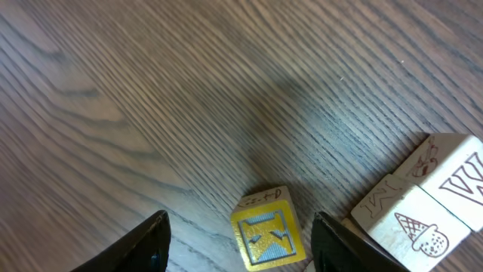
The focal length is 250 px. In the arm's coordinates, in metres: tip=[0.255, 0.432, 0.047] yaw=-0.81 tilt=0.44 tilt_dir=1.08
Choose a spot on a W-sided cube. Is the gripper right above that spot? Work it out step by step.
W-sided cube: at (266, 226)
Where the gripper would land: (246, 206)
Gap right in the image ~ 0.009 m
Gap up in the image ~ -0.009 m
Image right, in the arm's axes = (cos(yaw), sin(yaw)) = (cos(-0.81), sin(-0.81)) = (0.689, -0.724)
Image up, in the arm's axes = (-sin(yaw), cos(yaw)) = (0.724, 0.689)
Move = gap right * image right + gap up * image up = 0.009 * (0.689, -0.724) + (-0.009) * (0.724, 0.689) = (0.000, -0.013) m
Target = tip + move = (0.255, 0.432) + (0.000, -0.013) = (0.255, 0.419) m
Distance to move = sqrt(0.000**2 + (-0.013)**2) = 0.013 m
Lined up (within 0.02 m)? 0.013 < 0.02, so yes
